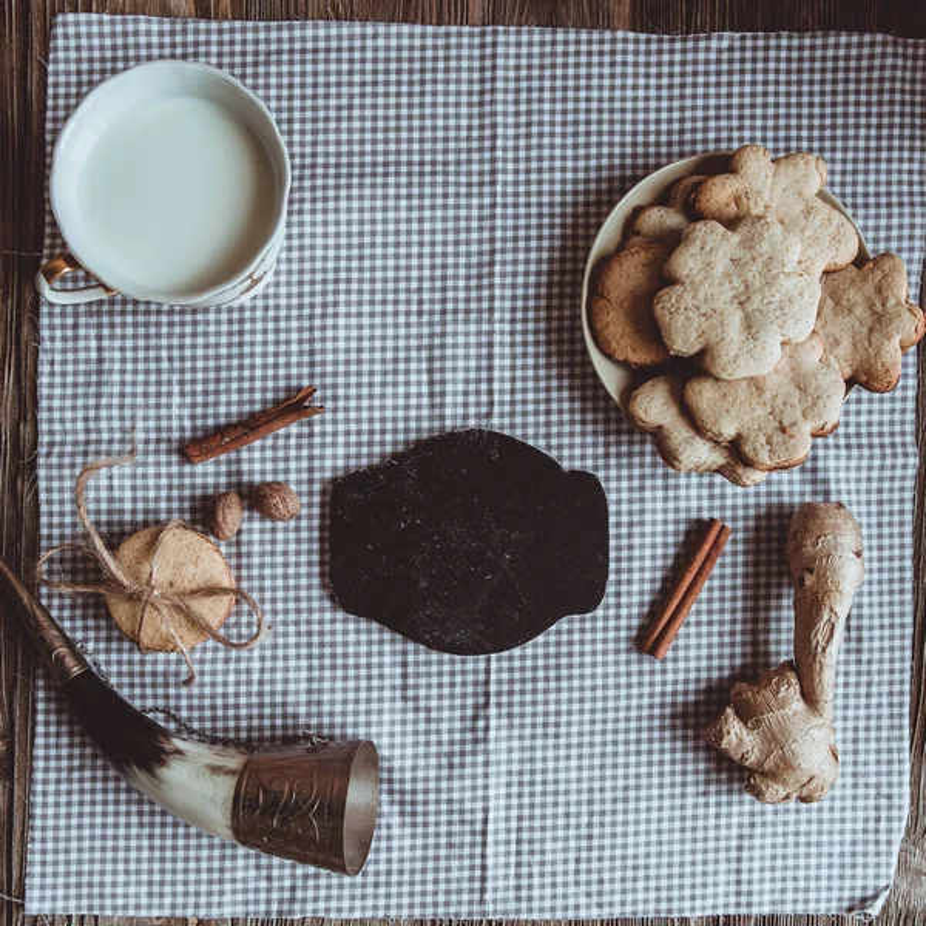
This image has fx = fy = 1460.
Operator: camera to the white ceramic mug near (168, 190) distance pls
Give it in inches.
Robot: 26.2
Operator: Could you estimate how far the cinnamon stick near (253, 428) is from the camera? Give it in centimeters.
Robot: 71.8
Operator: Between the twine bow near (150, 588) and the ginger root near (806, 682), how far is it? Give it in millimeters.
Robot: 320
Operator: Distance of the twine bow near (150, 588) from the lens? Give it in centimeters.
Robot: 69.7
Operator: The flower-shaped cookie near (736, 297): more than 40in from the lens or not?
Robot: No.
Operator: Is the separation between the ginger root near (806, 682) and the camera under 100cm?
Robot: Yes.
